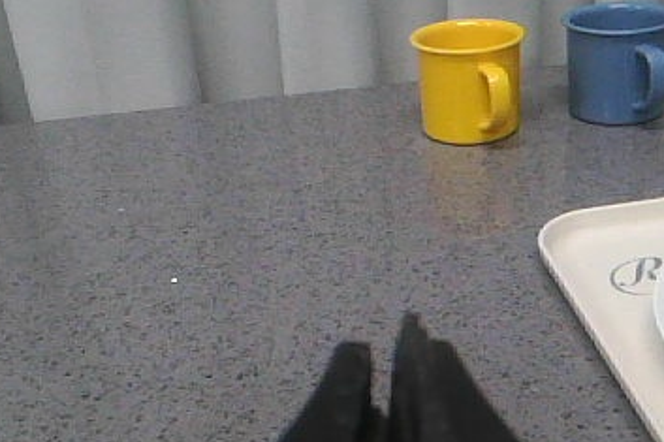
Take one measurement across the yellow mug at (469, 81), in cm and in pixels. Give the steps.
True size ≈ 6.7 cm
Edges: (420, 81), (518, 81)
Size in the image = 518 - 420 = 98 px
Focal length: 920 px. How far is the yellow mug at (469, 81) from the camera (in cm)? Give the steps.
Distance = focal length × true size / size in the image = 920 × 6.7 / 98 = 62.9 cm
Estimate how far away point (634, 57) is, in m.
0.610
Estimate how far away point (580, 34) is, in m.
0.626
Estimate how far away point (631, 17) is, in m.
0.659
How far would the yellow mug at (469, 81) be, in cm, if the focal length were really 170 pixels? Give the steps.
Distance = focal length × true size / size in the image = 170 × 6.7 / 98 = 11.6 cm
